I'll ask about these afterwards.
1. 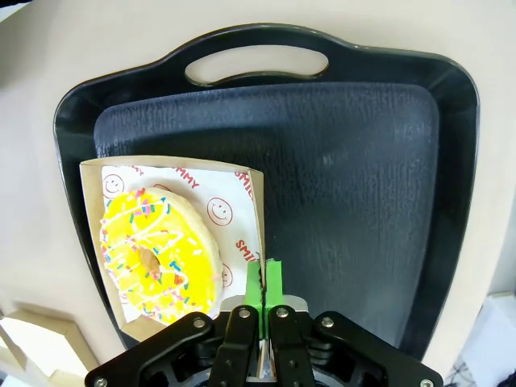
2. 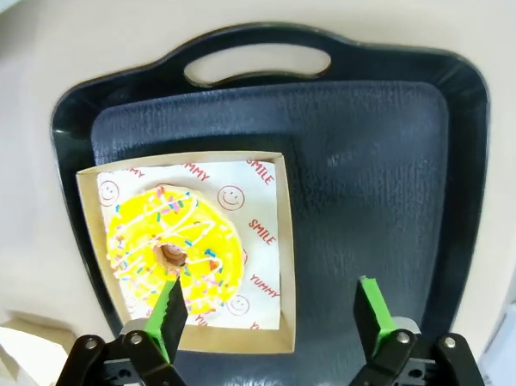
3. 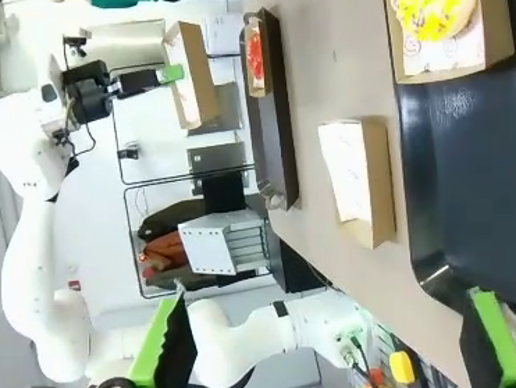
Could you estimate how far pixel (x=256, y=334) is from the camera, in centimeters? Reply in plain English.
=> Its depth is about 107.3 centimeters.
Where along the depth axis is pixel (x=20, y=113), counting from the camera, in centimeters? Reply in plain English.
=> 70.0 centimeters or so.
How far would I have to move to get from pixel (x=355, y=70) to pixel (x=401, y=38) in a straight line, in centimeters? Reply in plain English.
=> Close to 19.2 centimeters.
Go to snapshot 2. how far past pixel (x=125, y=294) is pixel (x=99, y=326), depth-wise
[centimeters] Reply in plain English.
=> About 6.5 centimeters.
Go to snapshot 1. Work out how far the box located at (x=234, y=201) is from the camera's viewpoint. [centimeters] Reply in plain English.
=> 15.6 centimeters from the camera.
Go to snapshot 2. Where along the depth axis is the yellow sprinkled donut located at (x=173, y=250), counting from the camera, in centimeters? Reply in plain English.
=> 19.1 centimeters, roughly.
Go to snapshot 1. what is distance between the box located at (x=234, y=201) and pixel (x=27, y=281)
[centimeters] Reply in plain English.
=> 29.5 centimeters or so.
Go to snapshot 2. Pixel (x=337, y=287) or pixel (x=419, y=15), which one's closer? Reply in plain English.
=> That would be pixel (x=419, y=15).
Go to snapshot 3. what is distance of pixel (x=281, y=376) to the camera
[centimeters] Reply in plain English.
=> It's about 462.3 centimeters away.
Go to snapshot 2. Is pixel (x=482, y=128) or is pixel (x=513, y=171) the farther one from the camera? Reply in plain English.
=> The more distant is pixel (x=513, y=171).
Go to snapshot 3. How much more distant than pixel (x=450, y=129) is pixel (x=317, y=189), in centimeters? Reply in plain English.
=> 41.4 centimeters, approximately.
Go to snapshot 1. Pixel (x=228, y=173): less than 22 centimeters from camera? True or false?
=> true
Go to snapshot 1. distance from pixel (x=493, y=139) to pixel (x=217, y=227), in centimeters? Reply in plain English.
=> They're about 22.1 centimeters apart.
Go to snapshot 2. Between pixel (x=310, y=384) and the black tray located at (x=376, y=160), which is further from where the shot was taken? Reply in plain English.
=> It's pixel (x=310, y=384).
